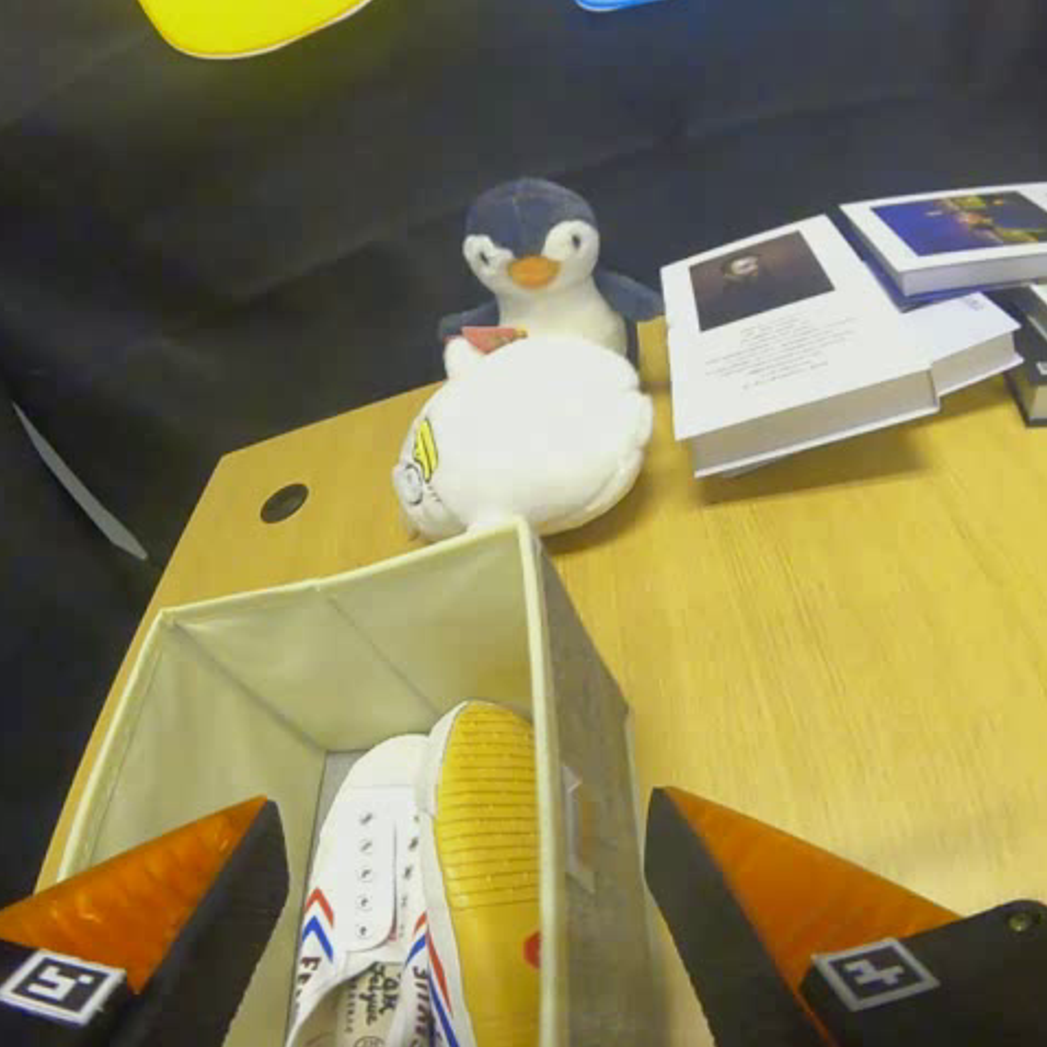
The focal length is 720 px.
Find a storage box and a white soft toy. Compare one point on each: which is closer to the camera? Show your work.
Storage box: at (301, 671), depth ≈ 35.3 cm
White soft toy: at (524, 445), depth ≈ 45.2 cm
Comparison: 35.3 < 45.2
Closer: storage box
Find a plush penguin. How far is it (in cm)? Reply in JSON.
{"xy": [524, 226], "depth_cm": 48.0}
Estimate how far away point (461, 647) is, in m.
0.325
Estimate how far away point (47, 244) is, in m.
0.731
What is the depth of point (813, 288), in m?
0.466
